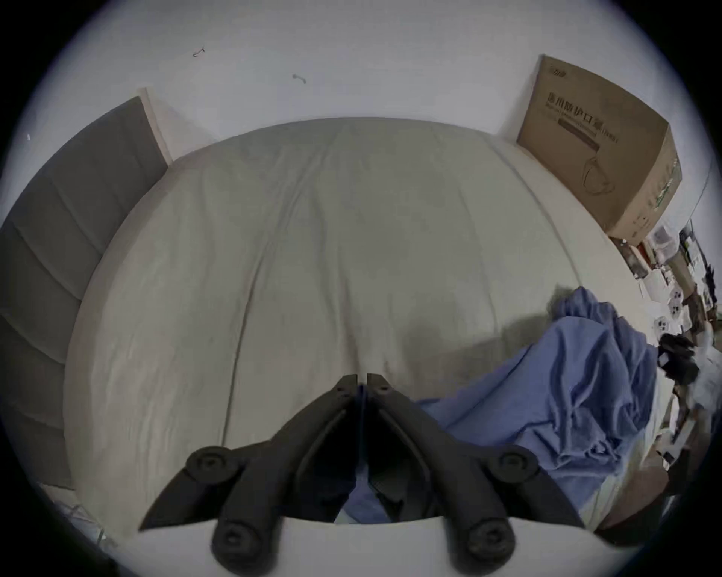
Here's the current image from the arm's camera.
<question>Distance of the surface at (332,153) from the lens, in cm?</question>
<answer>40.2</answer>
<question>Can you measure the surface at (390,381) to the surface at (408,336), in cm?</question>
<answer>4.7</answer>
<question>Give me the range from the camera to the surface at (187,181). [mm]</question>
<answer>393</answer>
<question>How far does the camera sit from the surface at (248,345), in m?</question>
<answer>0.187</answer>
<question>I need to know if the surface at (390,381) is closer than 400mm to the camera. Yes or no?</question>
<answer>Yes</answer>
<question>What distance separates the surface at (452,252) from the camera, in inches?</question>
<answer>9.9</answer>
